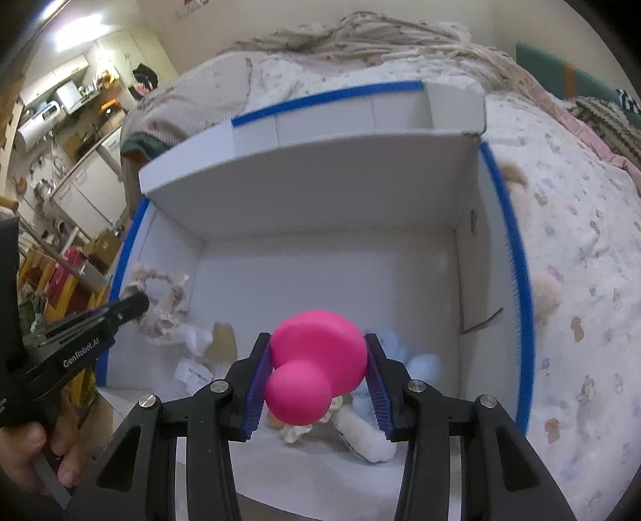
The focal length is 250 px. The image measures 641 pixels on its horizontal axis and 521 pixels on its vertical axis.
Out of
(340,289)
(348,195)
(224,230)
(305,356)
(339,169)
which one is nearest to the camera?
(305,356)

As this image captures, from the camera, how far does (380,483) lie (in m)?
0.113

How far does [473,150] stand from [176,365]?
38.5 cm

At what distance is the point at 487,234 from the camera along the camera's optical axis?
13.7 centimetres

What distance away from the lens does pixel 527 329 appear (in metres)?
0.083

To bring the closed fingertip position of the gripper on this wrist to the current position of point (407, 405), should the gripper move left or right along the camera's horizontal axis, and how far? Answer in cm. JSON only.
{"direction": "right", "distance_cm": 2.8}

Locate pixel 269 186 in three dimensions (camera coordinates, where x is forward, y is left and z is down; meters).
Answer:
(0.208, 0.045, -0.083)

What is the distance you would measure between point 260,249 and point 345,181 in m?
0.143

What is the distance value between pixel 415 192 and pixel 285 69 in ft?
2.927

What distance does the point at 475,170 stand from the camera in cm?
13.5

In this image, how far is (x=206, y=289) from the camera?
299 millimetres

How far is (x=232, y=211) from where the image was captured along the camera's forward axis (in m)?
0.253

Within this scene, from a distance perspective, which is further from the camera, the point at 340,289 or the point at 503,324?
the point at 340,289

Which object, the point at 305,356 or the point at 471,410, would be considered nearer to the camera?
the point at 471,410

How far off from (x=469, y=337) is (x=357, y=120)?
33.6cm

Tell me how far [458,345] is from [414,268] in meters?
0.086

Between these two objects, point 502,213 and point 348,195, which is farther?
point 348,195

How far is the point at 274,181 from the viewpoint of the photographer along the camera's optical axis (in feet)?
0.662

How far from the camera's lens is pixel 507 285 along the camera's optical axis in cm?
10.6

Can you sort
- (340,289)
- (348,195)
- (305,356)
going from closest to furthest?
(305,356)
(348,195)
(340,289)

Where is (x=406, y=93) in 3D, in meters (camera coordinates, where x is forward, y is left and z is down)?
(0.279, -0.134, -0.280)

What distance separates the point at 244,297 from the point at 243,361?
19.1 centimetres

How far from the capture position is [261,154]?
0.172 metres

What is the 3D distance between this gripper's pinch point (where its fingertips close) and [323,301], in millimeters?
116

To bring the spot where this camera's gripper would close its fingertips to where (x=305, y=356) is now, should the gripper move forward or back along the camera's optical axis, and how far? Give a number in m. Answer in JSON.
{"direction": "back", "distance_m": 0.033}

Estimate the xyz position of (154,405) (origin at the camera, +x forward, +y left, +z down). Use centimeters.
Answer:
(6.1, 5.5, 4.3)

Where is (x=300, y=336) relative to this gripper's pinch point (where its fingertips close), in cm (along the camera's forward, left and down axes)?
(-3.1, 0.9, -1.3)
